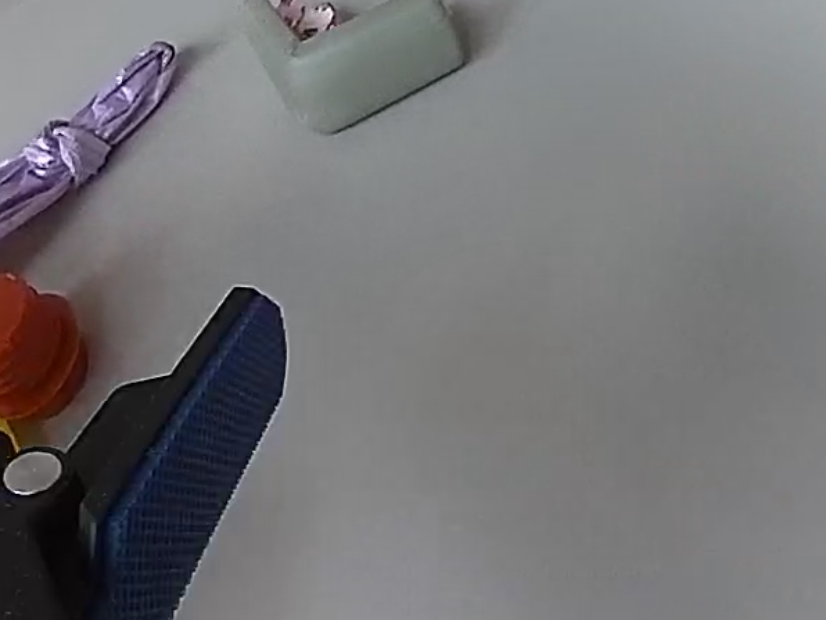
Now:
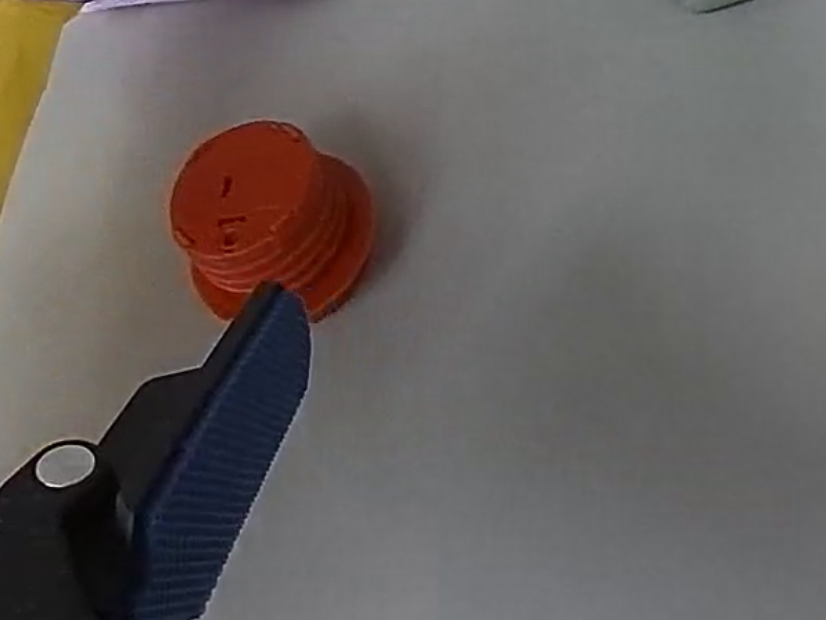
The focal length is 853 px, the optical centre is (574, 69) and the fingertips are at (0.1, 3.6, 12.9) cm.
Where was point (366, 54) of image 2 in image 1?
[98, 224]
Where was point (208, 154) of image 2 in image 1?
out of view
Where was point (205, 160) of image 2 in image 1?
out of view
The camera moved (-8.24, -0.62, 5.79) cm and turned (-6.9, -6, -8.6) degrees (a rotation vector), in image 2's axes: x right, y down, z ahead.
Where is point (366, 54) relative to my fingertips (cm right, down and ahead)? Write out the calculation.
Match in image 1: (98, 224)
Lens distortion: too large to triangulate
Estimated depth ~ 22.8 cm
Right of the camera = (x - centre x) * depth / focal length = (366 - 574) * 22.8 / 853 = -5.6 cm
Down from the camera = (y - centre y) * depth / focal length = (54 - 69) * 22.8 / 853 = -0.4 cm
Offset = (right, down, depth) - fingertips = (-5.6, -0.4, 22.8) - (0.1, 3.6, 12.9) = (-5.7, -4.0, 9.9) cm
Would closing now pinch that exact spot? no
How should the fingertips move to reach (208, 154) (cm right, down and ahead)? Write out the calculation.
Match in image 1: out of view, so can't triangulate
Estimated depth ~ 16.8 cm
Right of the camera ~ -7.7 cm
Down from the camera ~ 1.8 cm
Offset = (right, down, depth) - fingertips = (-7.7, 1.8, 16.8) - (0.1, 3.6, 12.9) = (-7.8, -1.8, 3.9) cm
Would closing now pinch that exact spot? no
